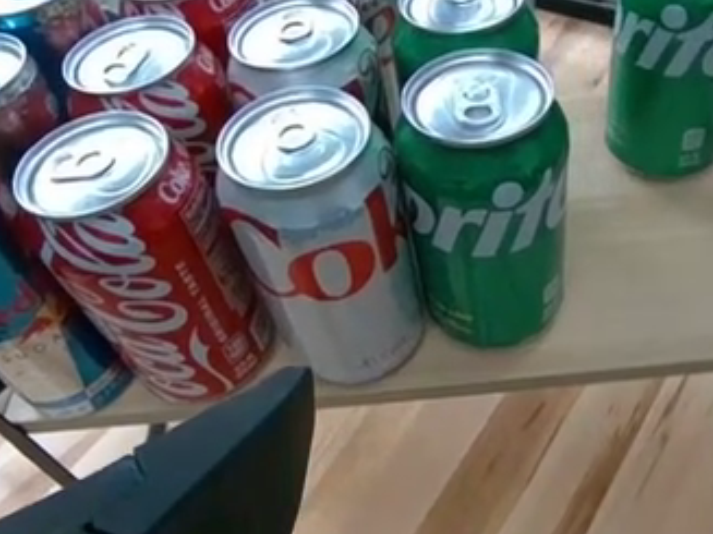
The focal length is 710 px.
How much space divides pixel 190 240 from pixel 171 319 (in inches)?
1.36

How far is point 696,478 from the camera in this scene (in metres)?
0.408

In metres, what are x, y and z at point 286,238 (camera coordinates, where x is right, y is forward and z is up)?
(-0.023, 0.248, 0.010)

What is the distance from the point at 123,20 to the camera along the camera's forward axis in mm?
323

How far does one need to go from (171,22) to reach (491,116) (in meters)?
0.156

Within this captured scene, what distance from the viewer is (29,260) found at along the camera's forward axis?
11.11 inches

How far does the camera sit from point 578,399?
457mm

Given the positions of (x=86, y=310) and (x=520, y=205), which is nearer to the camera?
(x=520, y=205)

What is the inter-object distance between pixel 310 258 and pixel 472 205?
0.196 feet

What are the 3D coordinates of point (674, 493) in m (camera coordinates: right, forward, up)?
(0.194, 0.406, -0.138)

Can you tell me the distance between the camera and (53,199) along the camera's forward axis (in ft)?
0.840

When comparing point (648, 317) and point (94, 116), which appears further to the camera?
point (648, 317)

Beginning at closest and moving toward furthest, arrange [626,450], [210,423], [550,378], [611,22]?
[210,423] → [550,378] → [626,450] → [611,22]

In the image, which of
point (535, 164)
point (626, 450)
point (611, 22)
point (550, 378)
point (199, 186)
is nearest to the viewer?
point (535, 164)

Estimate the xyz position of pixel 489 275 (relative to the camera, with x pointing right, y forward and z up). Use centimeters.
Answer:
(5.3, 27.3, -0.3)

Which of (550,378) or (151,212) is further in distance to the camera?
(550,378)

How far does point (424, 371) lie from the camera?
32.4 cm

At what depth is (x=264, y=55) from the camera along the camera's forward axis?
29.3 centimetres

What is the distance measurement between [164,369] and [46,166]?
0.302 ft

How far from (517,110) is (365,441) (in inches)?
11.23

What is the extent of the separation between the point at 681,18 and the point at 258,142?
7.54 inches

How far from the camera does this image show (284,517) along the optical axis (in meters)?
0.096

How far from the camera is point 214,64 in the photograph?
0.312 metres
